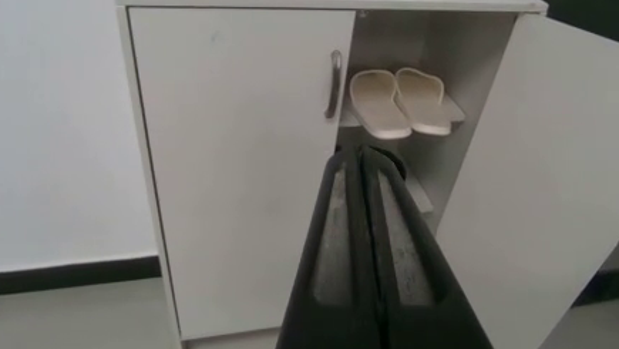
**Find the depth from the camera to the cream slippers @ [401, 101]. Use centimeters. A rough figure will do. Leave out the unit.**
70

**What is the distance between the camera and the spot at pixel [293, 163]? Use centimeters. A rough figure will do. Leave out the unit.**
61

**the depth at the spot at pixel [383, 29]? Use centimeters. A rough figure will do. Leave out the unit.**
82

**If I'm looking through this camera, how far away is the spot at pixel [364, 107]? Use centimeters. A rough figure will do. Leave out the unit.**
68

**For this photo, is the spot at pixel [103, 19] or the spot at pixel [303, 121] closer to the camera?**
spot at pixel [303, 121]

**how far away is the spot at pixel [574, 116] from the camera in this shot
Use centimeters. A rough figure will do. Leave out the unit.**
56

